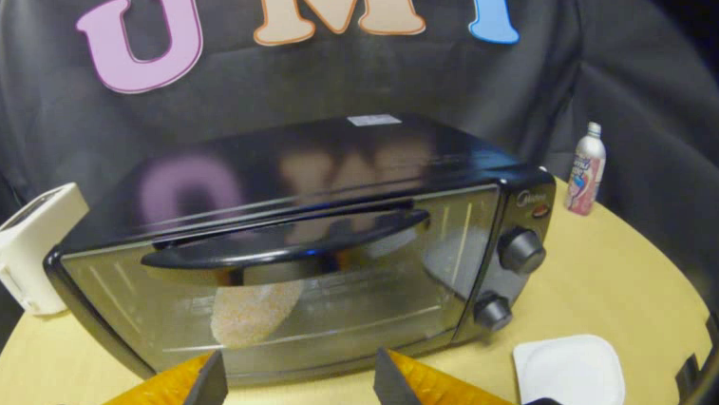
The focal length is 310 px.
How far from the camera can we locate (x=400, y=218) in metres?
0.141

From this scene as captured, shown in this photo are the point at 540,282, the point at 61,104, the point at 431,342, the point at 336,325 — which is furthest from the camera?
the point at 61,104

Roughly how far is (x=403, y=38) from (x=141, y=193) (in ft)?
1.909

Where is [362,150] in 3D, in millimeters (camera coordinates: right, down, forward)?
(3, -41, 213)

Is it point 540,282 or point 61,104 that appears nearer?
point 540,282

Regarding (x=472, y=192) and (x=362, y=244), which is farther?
(x=472, y=192)

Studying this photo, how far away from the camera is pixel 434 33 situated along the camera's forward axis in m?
0.554

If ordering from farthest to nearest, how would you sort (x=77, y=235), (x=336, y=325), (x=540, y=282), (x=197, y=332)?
(x=540, y=282) → (x=336, y=325) → (x=197, y=332) → (x=77, y=235)

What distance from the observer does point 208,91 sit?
51.3 centimetres

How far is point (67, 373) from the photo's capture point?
0.179 meters

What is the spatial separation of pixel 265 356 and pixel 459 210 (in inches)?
6.81

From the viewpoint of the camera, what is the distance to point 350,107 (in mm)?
601

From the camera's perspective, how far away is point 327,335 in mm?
193

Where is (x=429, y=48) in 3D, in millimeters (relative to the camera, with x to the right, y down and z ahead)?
(160, -370, 570)

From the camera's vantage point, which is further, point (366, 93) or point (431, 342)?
point (366, 93)

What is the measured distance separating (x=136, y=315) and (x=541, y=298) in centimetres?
40.2

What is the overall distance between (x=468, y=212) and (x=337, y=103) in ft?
1.610

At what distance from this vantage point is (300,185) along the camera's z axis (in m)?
0.163

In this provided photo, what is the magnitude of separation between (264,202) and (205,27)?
537mm

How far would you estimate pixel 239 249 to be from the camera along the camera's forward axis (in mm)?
117

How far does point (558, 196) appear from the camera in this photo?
54.9 centimetres

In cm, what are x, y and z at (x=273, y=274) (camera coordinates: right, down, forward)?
(-3.3, 3.2, 11.4)

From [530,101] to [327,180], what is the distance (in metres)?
0.762
